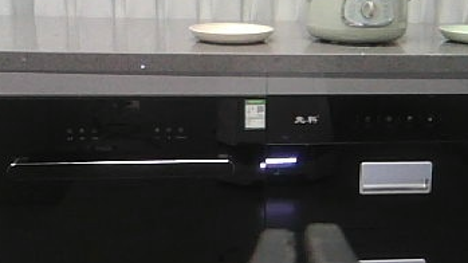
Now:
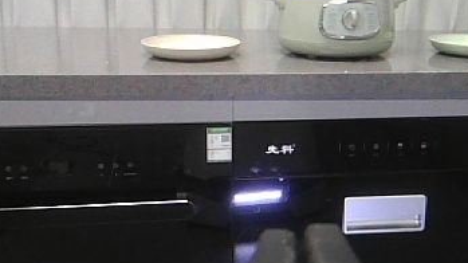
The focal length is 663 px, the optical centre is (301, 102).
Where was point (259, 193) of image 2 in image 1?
[287, 157]
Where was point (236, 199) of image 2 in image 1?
[268, 161]
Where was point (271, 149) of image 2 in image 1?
[299, 119]
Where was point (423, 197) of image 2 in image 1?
[429, 164]
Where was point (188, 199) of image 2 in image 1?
[229, 159]
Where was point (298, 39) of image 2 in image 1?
[323, 26]
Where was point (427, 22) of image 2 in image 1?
[441, 14]
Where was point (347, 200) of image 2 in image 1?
[363, 165]
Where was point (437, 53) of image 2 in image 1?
[447, 40]
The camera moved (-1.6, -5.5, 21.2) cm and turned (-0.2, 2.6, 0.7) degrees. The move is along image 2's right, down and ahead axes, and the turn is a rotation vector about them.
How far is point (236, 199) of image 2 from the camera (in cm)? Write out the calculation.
In image 1: (268, 161)
Lens distortion: small
Without the rotation = (268, 161) rotated by (0.2, -2.6, -0.7) degrees = (238, 159)
Shift in y = 159 - 199 = -40 px
Pixels from centre = 159 - 102 = 57 px
Depth = (focal length * move down - pixels from centre * move ahead) / shift = (663 * (-5.5) - 57 * 21.2) / (-40) = (-3646.5 - 1208.4) / (-40) = -4854.9 / (-40) = 121.4 cm
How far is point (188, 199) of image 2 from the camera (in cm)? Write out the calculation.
In image 1: (229, 159)
Lens distortion: small
Without the rotation = (229, 159) rotated by (0.2, -2.6, -0.7) degrees = (199, 158)
Shift in y = 158 - 199 = -41 px
Pixels from centre = 158 - 102 = 56 px
Depth = (focal length * move down - pixels from centre * move ahead) / shift = (663 * (-5.5) - 56 * 21.2) / (-41) = (-3646.5 - 1187.2) / (-41) = -4833.7 / (-41) = 117.9 cm
